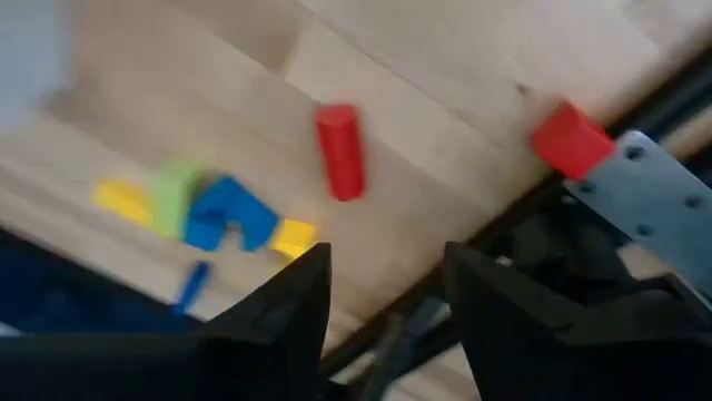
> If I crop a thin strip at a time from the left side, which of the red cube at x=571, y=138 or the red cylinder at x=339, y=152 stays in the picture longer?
The red cube.
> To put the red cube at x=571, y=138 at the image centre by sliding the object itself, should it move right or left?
Left.
